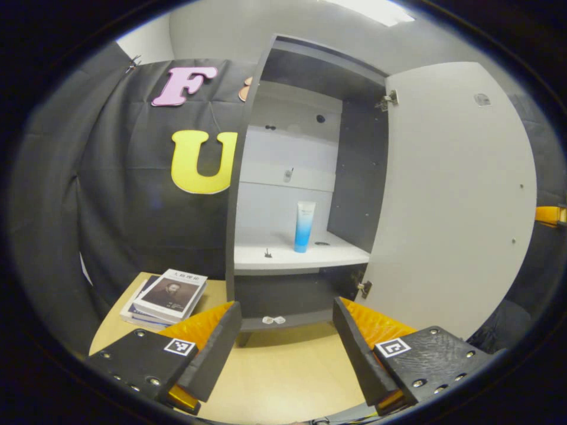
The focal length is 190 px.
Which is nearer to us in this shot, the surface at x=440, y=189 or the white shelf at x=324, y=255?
The surface at x=440, y=189.
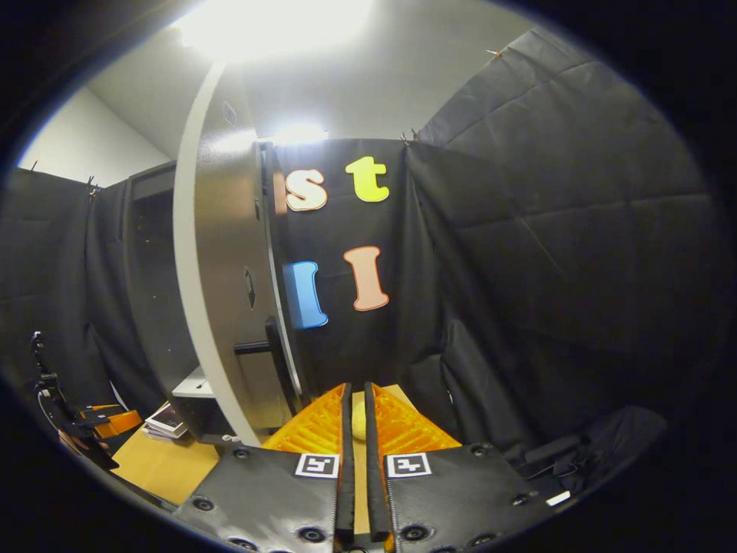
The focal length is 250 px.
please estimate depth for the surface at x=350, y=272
107.9 centimetres.
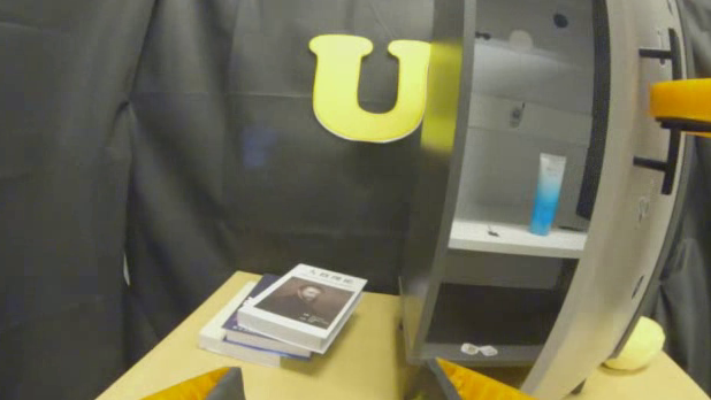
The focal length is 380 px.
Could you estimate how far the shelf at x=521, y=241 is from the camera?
52.2 centimetres.
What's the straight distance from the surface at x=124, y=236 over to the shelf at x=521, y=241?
106.5 centimetres.
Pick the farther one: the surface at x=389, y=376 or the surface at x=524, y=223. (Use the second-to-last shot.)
The surface at x=389, y=376.
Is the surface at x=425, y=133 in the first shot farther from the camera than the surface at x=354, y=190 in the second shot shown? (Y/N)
N.
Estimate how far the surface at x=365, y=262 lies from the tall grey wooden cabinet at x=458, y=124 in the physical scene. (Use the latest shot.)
68.8 centimetres.
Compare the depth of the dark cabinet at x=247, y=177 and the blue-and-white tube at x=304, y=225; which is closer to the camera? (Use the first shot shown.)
The blue-and-white tube.
